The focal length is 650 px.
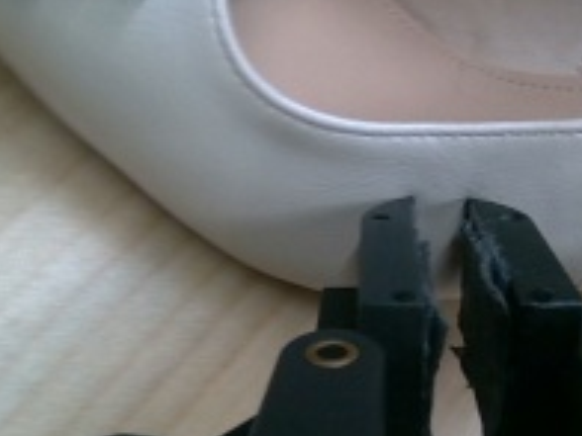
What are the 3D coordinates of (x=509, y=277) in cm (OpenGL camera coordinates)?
(2.5, -0.7, -7.2)

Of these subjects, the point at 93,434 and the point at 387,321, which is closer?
the point at 387,321

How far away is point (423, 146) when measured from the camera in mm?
88

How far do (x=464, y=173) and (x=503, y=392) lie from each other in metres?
0.032

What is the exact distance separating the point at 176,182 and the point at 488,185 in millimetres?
46

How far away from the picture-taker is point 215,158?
9.5 cm

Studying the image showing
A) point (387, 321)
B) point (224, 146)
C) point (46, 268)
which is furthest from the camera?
point (46, 268)

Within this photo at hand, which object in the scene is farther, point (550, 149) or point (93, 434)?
point (93, 434)

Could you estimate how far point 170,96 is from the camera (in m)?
0.092

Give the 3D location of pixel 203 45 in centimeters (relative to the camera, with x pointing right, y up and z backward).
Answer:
(-1.1, 2.2, -8.7)

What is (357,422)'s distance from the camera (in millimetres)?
58

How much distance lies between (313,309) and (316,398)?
0.190 ft

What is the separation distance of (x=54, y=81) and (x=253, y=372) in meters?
0.058

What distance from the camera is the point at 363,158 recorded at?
89mm

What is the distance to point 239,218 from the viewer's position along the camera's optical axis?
101 millimetres

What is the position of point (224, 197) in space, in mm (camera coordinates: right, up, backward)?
(-10, 3, -99)

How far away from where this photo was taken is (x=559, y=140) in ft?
0.273

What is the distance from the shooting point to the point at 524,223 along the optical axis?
8.3 cm

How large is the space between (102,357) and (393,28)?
8.6cm

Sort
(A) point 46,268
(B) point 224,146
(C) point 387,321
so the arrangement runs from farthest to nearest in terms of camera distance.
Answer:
(A) point 46,268 → (B) point 224,146 → (C) point 387,321

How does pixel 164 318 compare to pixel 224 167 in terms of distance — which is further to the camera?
pixel 164 318

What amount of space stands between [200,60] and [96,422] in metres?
0.060

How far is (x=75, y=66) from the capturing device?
3.79 inches
